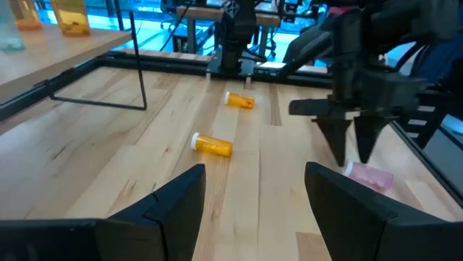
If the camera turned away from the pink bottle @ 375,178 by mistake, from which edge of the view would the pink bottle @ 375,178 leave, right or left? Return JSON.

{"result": "right"}

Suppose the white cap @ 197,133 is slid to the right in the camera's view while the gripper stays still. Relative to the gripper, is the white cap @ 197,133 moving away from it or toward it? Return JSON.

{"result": "toward it"}

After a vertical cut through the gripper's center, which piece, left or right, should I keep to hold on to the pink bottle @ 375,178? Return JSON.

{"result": "right"}

